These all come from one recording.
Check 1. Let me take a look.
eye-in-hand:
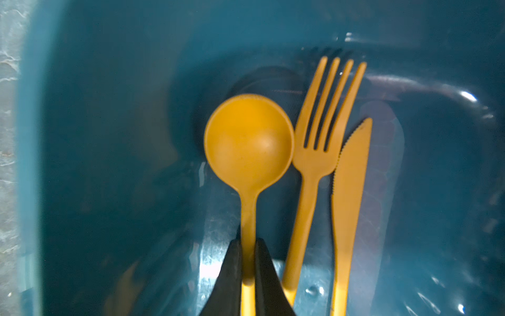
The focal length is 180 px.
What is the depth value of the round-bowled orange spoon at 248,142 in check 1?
Around 7.9 centimeters
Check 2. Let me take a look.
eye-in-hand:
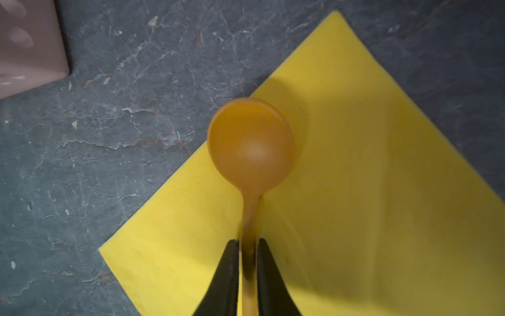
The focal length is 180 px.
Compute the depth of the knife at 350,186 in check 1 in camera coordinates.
Around 8.6 centimeters
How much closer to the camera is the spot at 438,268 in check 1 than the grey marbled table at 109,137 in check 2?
3.4 centimeters
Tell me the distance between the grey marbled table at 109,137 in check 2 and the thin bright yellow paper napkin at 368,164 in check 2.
Around 15.4 centimeters
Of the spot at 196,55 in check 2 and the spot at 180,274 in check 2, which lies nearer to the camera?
The spot at 196,55 in check 2
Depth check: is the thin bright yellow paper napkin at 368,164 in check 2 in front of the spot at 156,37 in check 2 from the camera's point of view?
Yes
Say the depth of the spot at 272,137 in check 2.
Around 7.8 centimeters
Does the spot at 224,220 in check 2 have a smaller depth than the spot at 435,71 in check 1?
No
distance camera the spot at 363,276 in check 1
Around 9.1 centimeters
